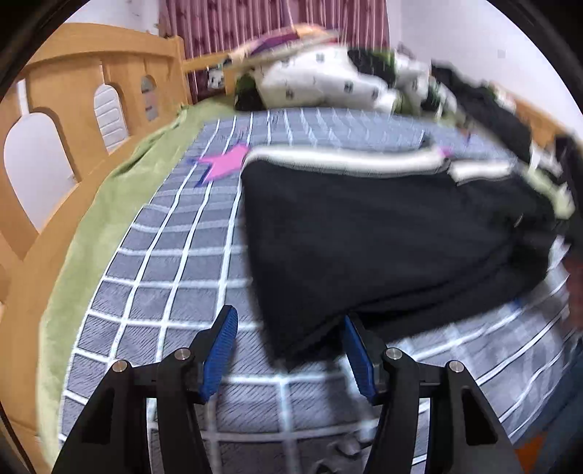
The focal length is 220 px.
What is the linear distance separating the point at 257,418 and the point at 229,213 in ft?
0.66

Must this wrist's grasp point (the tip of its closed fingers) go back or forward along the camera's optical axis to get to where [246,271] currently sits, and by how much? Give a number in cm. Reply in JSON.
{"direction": "forward", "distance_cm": 5.2}

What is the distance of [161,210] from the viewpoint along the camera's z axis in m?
0.25

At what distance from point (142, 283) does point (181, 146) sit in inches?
14.78

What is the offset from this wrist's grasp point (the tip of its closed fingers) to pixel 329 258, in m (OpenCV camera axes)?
(0.025, -0.031, 0.004)

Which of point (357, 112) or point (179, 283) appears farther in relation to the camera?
point (357, 112)

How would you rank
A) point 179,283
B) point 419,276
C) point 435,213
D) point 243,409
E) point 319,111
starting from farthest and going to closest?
point 319,111, point 435,213, point 179,283, point 419,276, point 243,409

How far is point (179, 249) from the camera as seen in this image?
0.653 feet

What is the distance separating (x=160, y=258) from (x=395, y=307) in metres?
0.20

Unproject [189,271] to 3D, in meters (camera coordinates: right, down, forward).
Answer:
(-0.085, 0.016, 0.181)

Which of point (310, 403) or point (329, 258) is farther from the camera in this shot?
point (329, 258)

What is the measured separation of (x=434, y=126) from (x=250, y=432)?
32.53 inches

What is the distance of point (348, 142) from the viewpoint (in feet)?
1.26

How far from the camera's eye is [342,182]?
22.1 centimetres

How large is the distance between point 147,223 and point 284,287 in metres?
0.20

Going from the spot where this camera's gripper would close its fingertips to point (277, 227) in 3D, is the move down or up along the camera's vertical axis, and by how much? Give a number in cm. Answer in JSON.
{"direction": "up", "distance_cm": 5.2}

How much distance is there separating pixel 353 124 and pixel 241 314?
0.52 meters

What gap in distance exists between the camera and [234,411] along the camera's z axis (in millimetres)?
101

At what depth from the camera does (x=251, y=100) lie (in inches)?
22.99

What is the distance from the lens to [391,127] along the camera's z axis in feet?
1.55

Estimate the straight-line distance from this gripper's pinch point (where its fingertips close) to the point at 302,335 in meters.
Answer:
0.03

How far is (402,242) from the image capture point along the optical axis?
154 millimetres

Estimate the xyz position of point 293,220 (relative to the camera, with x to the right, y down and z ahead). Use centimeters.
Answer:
(0.4, -2.3, 15.5)

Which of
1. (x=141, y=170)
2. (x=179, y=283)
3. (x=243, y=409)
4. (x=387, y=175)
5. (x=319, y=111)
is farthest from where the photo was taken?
(x=319, y=111)

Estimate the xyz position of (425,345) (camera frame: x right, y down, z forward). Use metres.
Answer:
(0.095, 0.063, 0.124)

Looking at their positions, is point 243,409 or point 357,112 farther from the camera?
point 357,112

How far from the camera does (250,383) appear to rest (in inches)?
4.56
